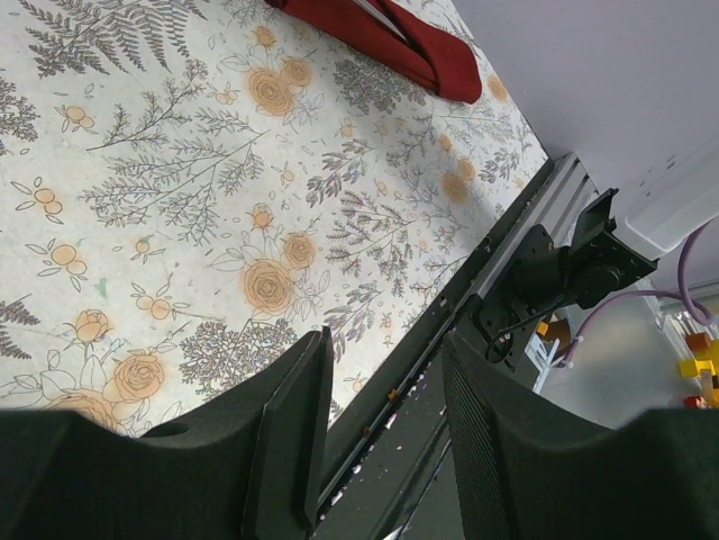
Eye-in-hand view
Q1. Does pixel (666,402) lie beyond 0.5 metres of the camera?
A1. Yes.

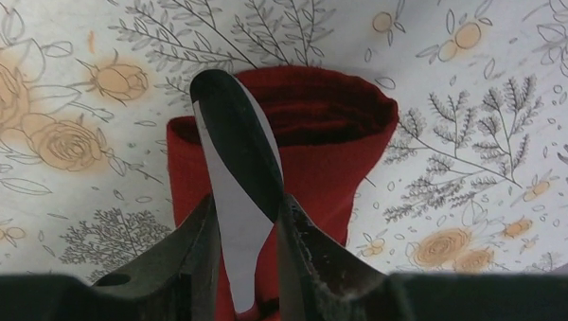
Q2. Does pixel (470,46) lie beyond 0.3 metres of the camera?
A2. No.

